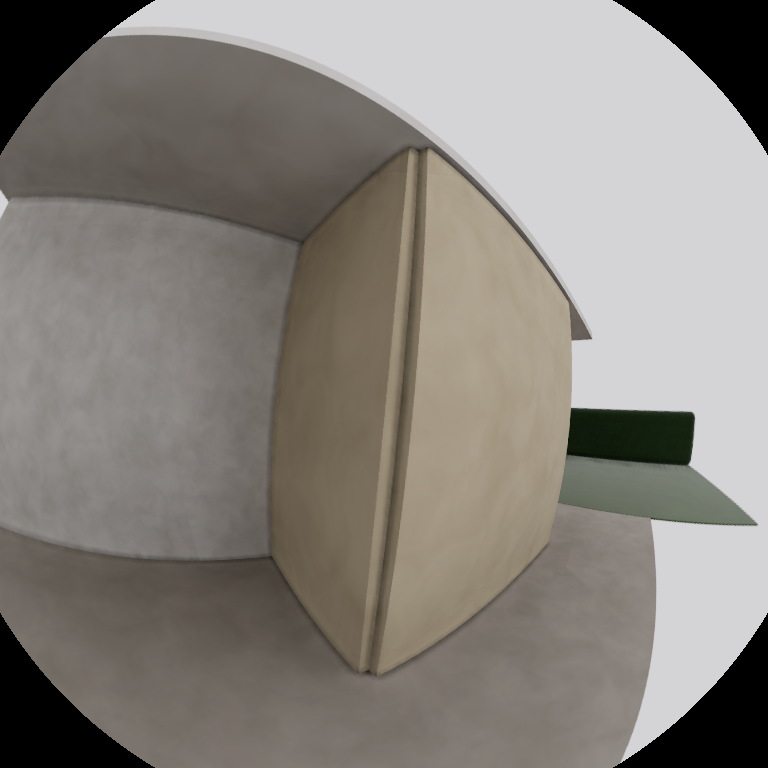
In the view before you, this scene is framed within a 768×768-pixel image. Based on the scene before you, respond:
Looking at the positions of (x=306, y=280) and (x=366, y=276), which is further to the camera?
(x=306, y=280)

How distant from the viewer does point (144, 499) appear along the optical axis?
115.9 cm

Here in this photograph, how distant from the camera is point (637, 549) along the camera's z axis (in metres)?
1.474

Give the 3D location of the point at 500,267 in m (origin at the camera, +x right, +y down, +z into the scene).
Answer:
(0.605, -0.605, 1.220)

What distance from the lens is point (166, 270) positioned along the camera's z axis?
1.263 m

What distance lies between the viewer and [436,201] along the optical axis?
0.912 m

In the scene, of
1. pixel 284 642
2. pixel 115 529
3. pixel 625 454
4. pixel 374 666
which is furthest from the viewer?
pixel 625 454

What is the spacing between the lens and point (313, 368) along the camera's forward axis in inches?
51.33

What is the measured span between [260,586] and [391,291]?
1901 mm

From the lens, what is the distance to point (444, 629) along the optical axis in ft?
3.309

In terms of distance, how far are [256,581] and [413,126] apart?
8.906 feet

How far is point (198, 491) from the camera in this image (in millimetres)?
1417

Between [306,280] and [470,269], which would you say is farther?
[306,280]

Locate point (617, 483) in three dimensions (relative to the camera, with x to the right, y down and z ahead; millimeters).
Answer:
(4854, 2069, 3839)

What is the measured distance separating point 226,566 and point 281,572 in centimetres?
41.6

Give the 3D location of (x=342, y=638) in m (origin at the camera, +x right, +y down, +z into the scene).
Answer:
(-0.196, 1.202, 0.859)

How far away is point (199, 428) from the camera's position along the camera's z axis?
57.27 inches

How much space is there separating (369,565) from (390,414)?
1.771 feet

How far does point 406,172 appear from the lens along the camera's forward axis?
0.900 metres

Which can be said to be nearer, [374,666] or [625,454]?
[374,666]

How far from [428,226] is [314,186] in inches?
34.43

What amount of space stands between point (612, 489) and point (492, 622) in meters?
4.409

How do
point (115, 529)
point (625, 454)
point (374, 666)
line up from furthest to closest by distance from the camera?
point (625, 454), point (115, 529), point (374, 666)
